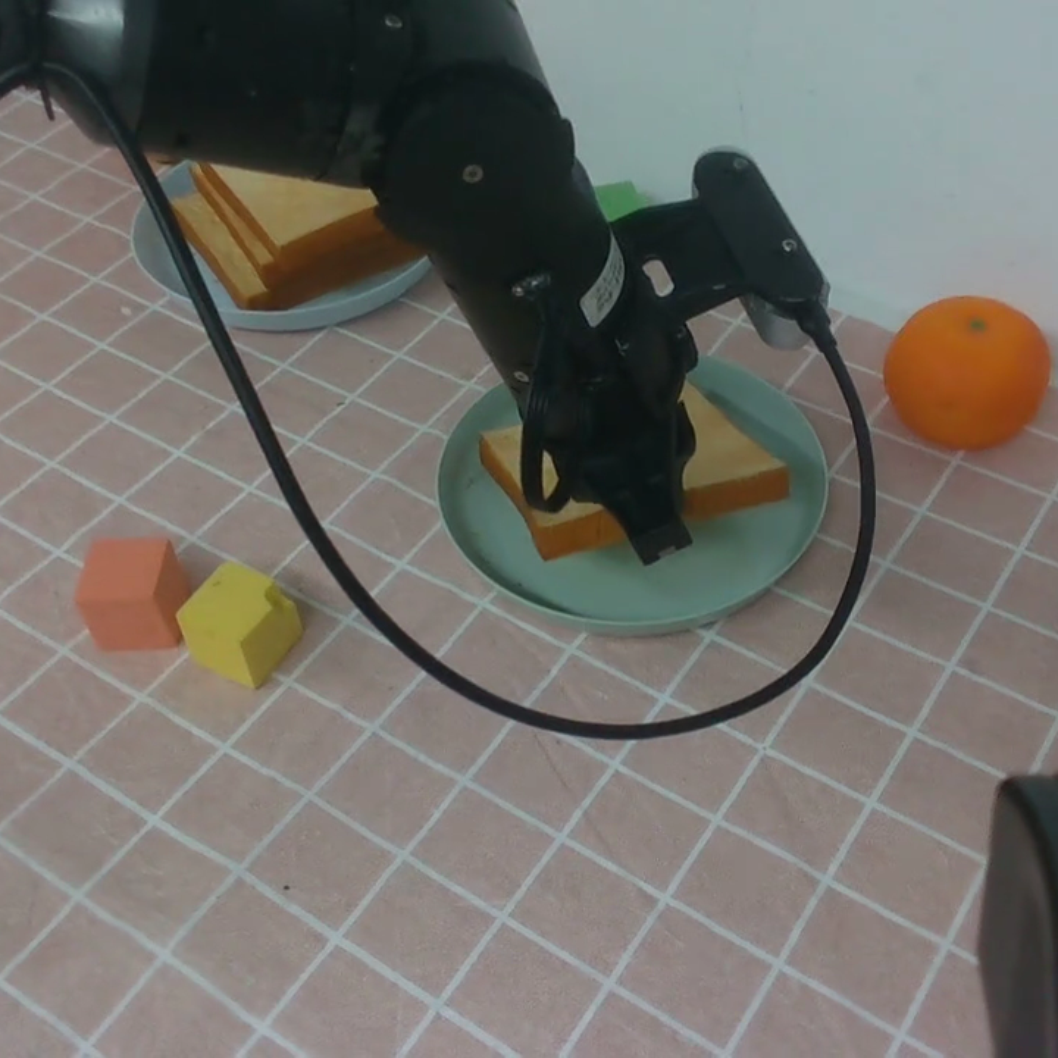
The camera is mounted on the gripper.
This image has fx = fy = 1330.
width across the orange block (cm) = 5
